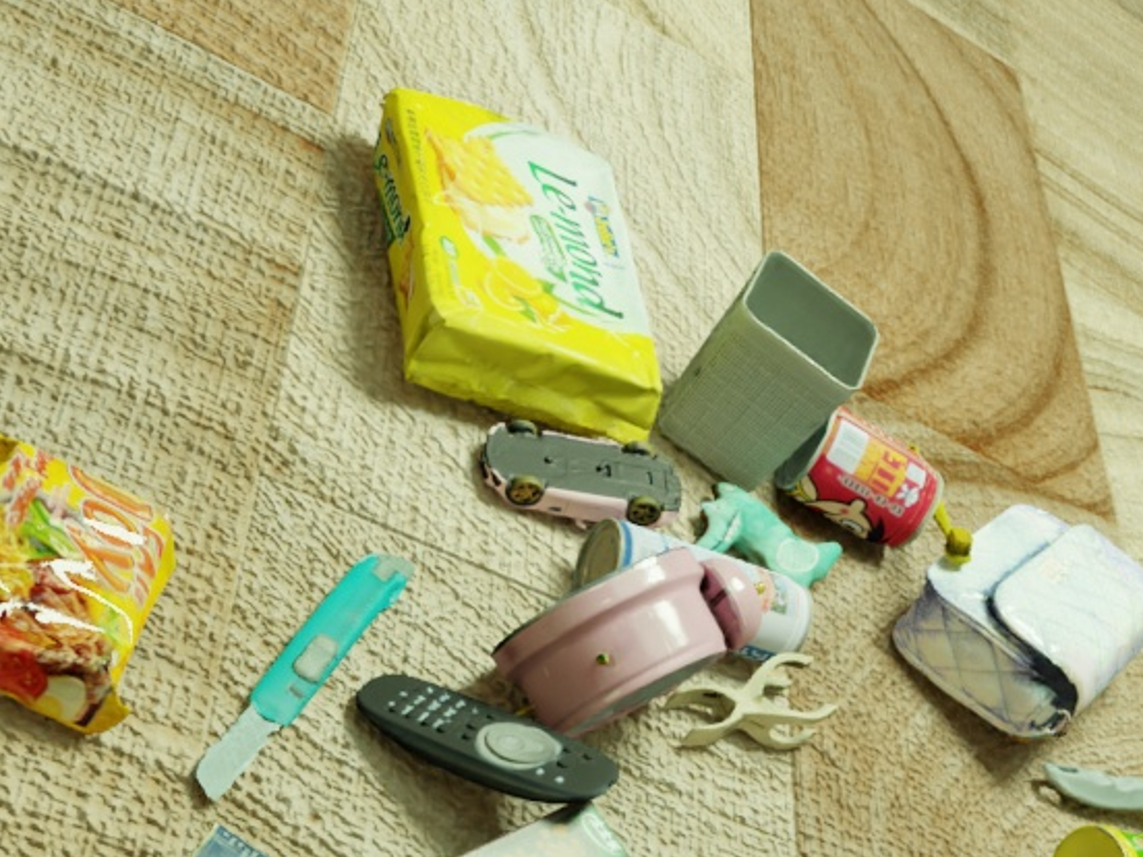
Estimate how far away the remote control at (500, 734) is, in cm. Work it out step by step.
Opposite edges: (357, 694), (605, 792)
Real size across the view: about 13.0 cm
Size in the image = sqrt((605 - 357)^2 + (792 - 694)^2) = 267 px
Focal length: about 1900 px
Distance from the camera = focal length * real size / size in the image = 1900 * 13.0 / 267 = 92.5 cm
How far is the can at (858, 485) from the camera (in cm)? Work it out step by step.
Opposite edges: (805, 443), (930, 520)
Real size across the view: about 9.6 cm
Size in the image = sqrt((930 - 805)^2 + (520 - 443)^2) = 147 px
Distance from the camera = focal length * real size / size in the image = 1900 * 9.6 / 147 = 124.1 cm
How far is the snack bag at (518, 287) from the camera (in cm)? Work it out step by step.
Opposite edges: (391, 92), (642, 441)
Real size across the view: about 26.2 cm
Size in the image = sqrt((642 - 391)^2 + (441 - 92)^2) = 430 px
Distance from the camera = focal length * real size / size in the image = 1900 * 26.2 / 430 = 115.8 cm
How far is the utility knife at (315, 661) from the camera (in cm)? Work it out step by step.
Opposite edges: (396, 556), (199, 789)
Real size across the view: about 14.7 cm
Size in the image = sqrt((396 - 199)^2 + (789 - 556)^2) = 305 px
Distance from the camera = focal length * real size / size in the image = 1900 * 14.7 / 305 = 91.6 cm
